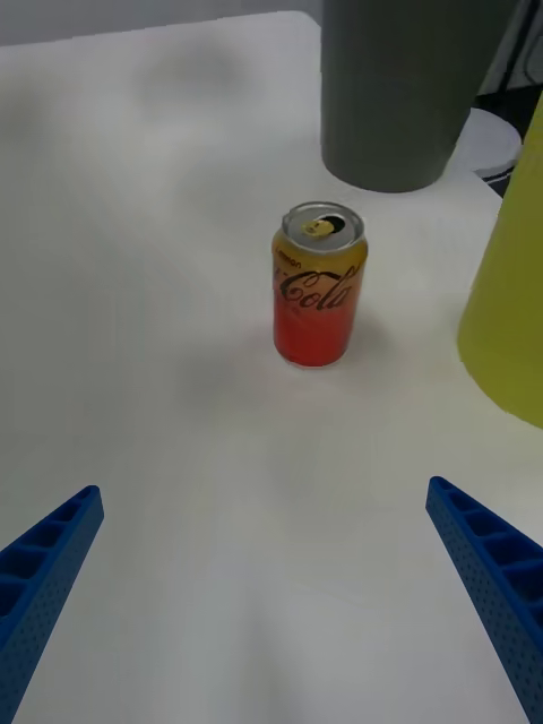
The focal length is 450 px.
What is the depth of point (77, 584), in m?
0.270
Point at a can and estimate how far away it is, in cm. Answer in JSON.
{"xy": [318, 285], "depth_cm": 29.2}
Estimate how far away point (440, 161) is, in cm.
51.2
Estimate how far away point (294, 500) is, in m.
0.309
